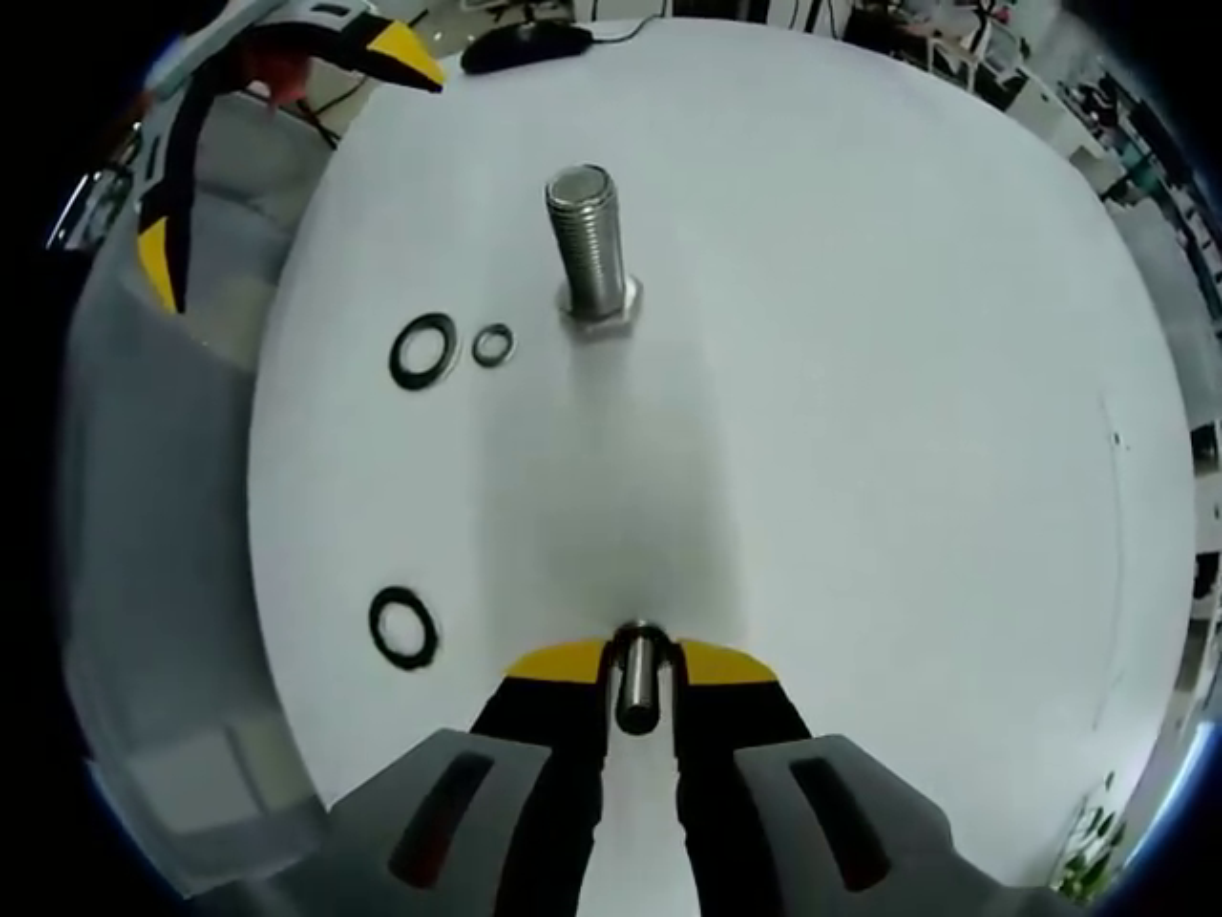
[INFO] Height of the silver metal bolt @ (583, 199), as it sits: 6.7 cm
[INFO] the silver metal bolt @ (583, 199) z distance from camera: 8.6 cm
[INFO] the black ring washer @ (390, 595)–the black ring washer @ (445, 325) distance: 11.5 cm
